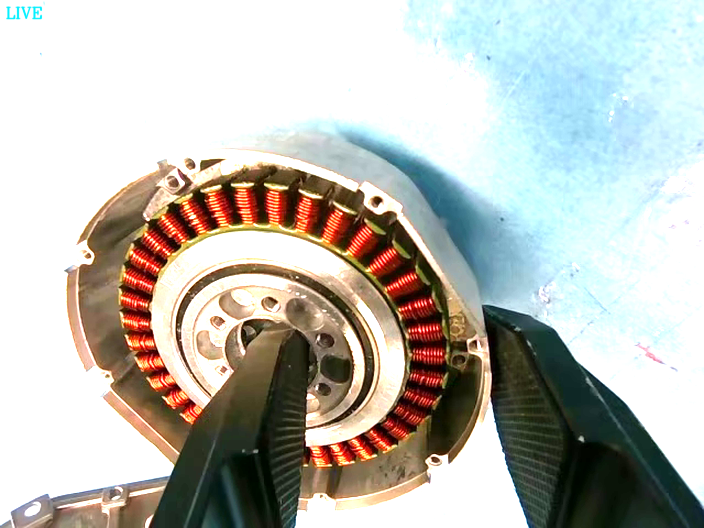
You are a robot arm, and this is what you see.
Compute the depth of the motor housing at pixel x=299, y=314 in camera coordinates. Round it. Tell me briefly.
4 inches or so.
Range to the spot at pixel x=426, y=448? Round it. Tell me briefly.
The spot at pixel x=426, y=448 sits about 4 inches away.
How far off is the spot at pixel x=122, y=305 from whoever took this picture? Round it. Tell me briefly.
Around 4 inches.
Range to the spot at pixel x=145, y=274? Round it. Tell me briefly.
Close to 4 inches.
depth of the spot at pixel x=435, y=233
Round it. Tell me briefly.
4 inches or so.
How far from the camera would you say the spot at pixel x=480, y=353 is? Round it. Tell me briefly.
Roughly 4 inches.
